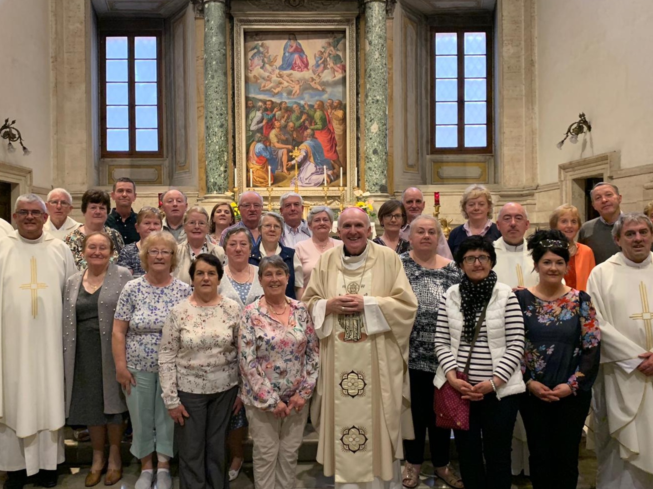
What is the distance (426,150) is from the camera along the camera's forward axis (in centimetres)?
1180

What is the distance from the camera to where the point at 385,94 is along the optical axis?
404 inches

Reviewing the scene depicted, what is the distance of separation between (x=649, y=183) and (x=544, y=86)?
3.77 meters

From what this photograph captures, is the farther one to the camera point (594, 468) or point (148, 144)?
point (148, 144)

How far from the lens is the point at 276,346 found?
10.8 ft

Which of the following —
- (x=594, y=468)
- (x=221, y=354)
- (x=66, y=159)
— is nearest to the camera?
(x=221, y=354)

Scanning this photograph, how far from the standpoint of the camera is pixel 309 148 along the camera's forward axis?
1080 centimetres

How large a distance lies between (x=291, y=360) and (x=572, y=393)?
154 centimetres

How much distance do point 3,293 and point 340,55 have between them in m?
8.55

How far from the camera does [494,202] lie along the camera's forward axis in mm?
11255

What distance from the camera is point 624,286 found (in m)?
3.52

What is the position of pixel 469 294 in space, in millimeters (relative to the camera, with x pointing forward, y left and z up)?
(3224, -780, -273)

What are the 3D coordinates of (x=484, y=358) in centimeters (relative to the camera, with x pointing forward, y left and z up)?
(317, -84, -61)

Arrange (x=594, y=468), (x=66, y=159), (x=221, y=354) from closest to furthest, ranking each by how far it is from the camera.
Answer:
(x=221, y=354)
(x=594, y=468)
(x=66, y=159)

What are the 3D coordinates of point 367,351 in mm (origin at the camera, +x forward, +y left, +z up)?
(3433, -240, -624)

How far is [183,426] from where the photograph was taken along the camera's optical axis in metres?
3.33

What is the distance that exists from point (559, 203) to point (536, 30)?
11.1 feet

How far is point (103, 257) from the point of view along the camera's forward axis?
3.59 m

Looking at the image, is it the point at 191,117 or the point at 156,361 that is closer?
the point at 156,361

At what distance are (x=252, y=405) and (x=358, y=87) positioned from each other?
8.54 meters

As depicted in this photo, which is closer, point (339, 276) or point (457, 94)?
point (339, 276)

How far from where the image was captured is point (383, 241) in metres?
4.28

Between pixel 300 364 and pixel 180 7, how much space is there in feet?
32.5
